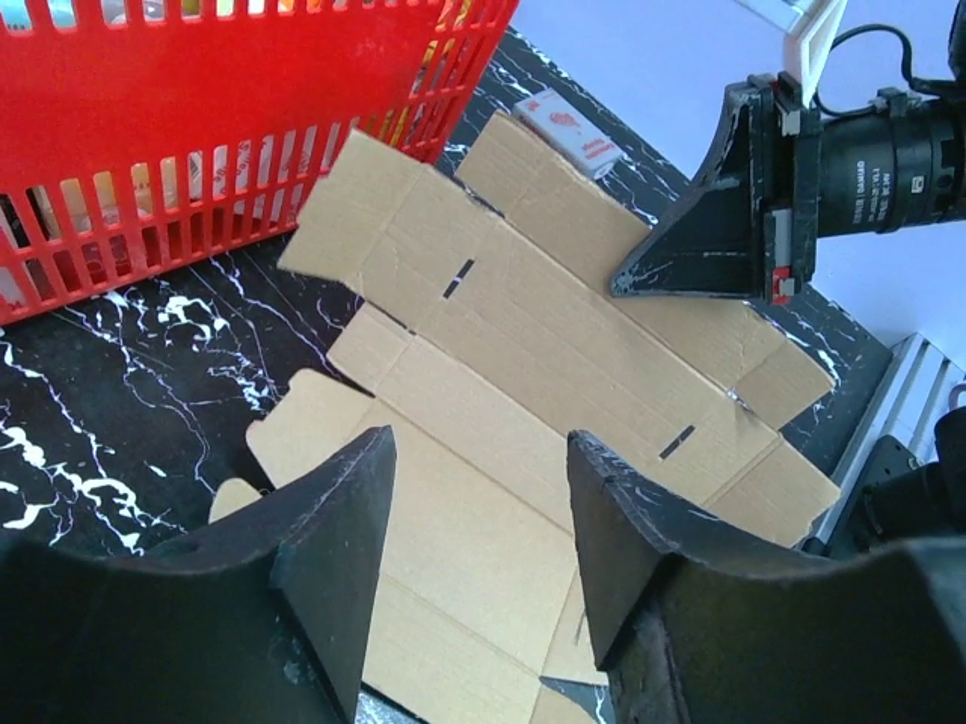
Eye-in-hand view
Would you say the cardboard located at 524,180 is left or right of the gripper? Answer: right
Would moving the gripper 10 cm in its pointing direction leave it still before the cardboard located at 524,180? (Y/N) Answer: Y
